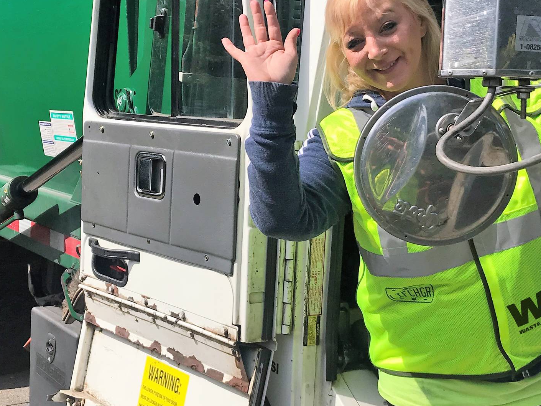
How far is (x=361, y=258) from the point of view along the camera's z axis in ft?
4.92

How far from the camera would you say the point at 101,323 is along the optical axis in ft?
7.32

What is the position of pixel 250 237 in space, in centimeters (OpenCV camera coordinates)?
(-5, 8, 170)

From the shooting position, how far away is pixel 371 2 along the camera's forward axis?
4.72ft

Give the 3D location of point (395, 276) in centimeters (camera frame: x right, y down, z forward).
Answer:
(23, 13, 140)

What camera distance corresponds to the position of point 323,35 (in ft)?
5.53

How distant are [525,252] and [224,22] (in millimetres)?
902

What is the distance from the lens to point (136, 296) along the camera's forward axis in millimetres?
2038

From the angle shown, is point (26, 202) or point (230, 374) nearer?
point (230, 374)

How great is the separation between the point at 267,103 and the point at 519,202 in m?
0.47

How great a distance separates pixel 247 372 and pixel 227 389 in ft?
0.30

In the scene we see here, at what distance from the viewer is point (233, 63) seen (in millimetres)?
1834

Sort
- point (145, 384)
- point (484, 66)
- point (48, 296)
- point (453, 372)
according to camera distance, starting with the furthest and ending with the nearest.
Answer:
point (48, 296) → point (145, 384) → point (453, 372) → point (484, 66)

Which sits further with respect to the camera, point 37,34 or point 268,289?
point 37,34

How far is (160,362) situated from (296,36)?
1.00 meters

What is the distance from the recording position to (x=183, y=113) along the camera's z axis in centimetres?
195

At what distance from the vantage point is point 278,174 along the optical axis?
52.7 inches

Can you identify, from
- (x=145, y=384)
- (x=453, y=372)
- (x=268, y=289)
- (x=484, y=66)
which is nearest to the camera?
(x=484, y=66)

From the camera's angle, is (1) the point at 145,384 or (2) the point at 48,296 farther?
(2) the point at 48,296

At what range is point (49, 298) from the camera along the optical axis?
10.8 feet

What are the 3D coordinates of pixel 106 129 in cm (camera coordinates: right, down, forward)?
(-46, -20, 210)

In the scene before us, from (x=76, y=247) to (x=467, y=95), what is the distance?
6.01 ft

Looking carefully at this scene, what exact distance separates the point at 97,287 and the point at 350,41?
1.11 metres
